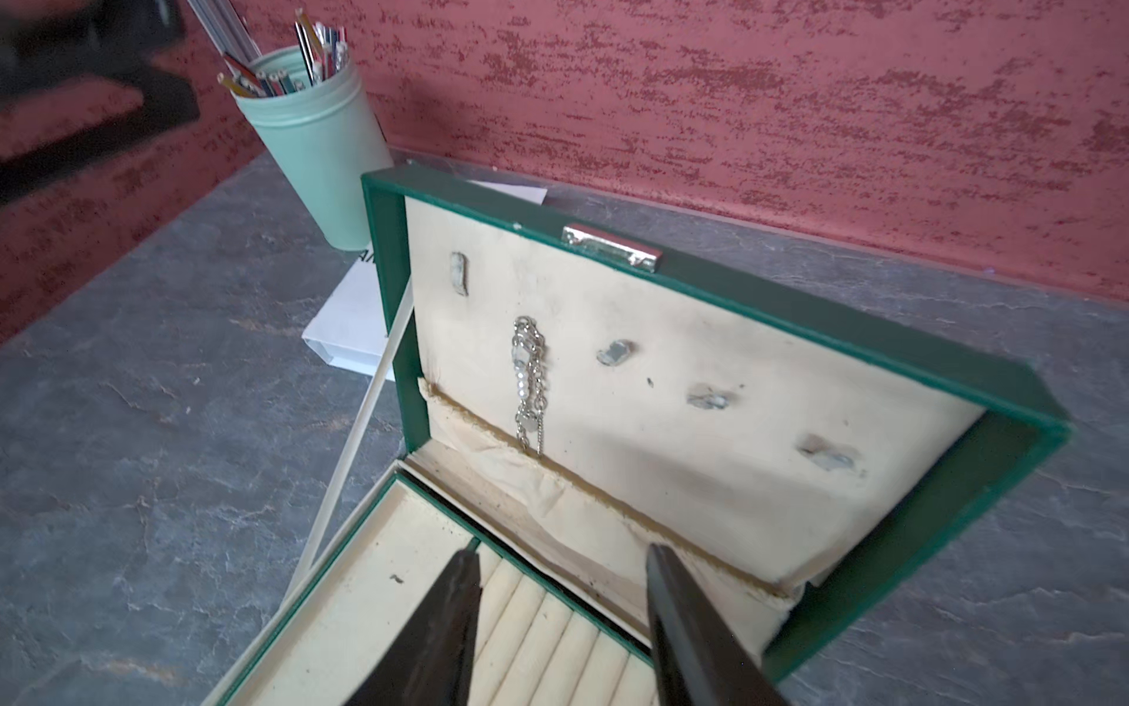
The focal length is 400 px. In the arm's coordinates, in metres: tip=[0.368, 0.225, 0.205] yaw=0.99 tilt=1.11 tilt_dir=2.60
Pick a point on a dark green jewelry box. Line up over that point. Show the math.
Dark green jewelry box: pixel (1021, 428)
Going straight down, the gripper lands at: (578, 619)
Gap right in the image ≈ 0.114 m
Gap up in the image ≈ 0.027 m
Image right, in the arm's axes = (cos(yaw), sin(yaw)) = (cos(0.99), sin(0.99)) = (0.549, 0.836)
Image up, in the arm's axes = (-sin(yaw), cos(yaw)) = (-0.836, 0.549)
Move = gap right × image right + gap up × image up = 0.114 × (0.549, 0.836) + 0.027 × (-0.836, 0.549) = (0.040, 0.110) m
New position = tip + move = (0.368, 0.225) + (0.040, 0.110) = (0.408, 0.335) m
Length of the move = √(0.040² + 0.110²) = 0.117 m
Lined up before moving (within 0.02 m)? 0.117 ≥ 0.02, so no
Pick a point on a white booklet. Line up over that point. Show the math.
White booklet: pixel (347, 336)
Going straight down, the gripper lands at: (578, 619)
Gap right in the image ≈ -0.189 m
Gap up in the image ≈ 0.186 m
Image right, in the arm's axes = (cos(yaw), sin(yaw)) = (cos(0.99), sin(0.99)) = (0.549, 0.836)
Image up, in the arm's axes = (-sin(yaw), cos(yaw)) = (-0.836, 0.549)
Move = gap right × image right + gap up × image up = -0.189 × (0.549, 0.836) + 0.186 × (-0.836, 0.549) = (-0.259, -0.056) m
New position = tip + move = (0.368, 0.225) + (-0.259, -0.056) = (0.109, 0.169) m
Length of the move = √((-0.259)² + (-0.056)²) = 0.265 m
Lined up before moving (within 0.02 m)? 0.265 ≥ 0.02, so no
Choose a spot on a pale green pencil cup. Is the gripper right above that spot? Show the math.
Pale green pencil cup: pixel (315, 126)
Going straight down, the gripper lands at: (578, 619)
Gap right in the image ≈ -0.221 m
Gap up in the image ≈ 0.336 m
Image right, in the arm's axes = (cos(yaw), sin(yaw)) = (cos(0.99), sin(0.99)) = (0.549, 0.836)
Image up, in the arm's axes = (-sin(yaw), cos(yaw)) = (-0.836, 0.549)
Move = gap right × image right + gap up × image up = -0.221 × (0.549, 0.836) + 0.336 × (-0.836, 0.549) = (-0.402, 0.000) m
New position = tip + move = (0.368, 0.225) + (-0.402, 0.000) = (-0.034, 0.225) m
Length of the move = √((-0.402)² + 0.000²) = 0.402 m
Lined up (within 0.02 m)? 0.402 ≥ 0.02, so no
